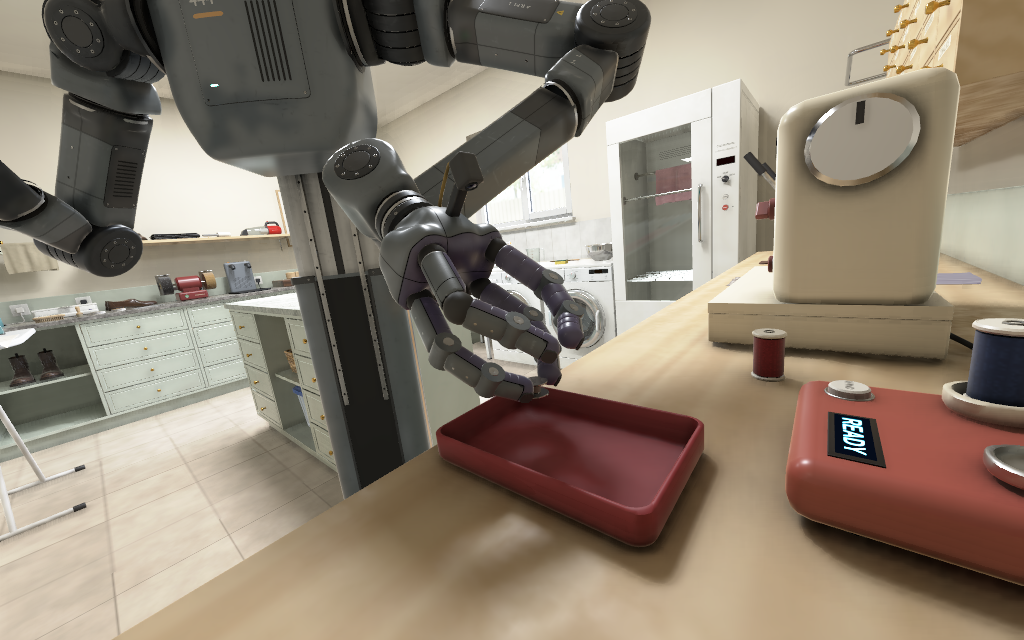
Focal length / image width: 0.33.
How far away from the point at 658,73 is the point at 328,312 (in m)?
2.839

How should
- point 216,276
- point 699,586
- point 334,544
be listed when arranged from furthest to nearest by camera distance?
point 216,276, point 334,544, point 699,586

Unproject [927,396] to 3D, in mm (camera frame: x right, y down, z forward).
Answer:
(273, 50, 241)

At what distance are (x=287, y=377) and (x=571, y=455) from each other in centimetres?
218.0

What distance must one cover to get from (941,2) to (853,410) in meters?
0.802

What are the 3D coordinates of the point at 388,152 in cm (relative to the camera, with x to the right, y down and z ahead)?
(-12.3, -16.7, 36.5)

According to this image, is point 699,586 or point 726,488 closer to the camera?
point 699,586

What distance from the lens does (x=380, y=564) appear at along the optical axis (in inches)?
8.13

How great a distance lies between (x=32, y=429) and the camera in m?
2.670

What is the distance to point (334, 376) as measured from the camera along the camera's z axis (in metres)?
0.863

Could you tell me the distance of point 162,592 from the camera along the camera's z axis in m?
1.277

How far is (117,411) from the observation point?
2818mm

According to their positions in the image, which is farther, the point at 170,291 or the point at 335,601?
the point at 170,291

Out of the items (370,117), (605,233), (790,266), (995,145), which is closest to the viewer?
(790,266)

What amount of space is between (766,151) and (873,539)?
2791 mm

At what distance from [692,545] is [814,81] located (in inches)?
114.03

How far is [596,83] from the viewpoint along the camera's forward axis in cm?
49.1

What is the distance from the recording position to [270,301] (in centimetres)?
213.1

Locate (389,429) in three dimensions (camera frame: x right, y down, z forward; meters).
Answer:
(-0.301, 0.269, 0.899)

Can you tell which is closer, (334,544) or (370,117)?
(334,544)

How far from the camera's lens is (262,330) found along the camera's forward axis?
2078mm

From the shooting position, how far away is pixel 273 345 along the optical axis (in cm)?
212.3

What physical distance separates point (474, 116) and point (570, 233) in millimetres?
1616
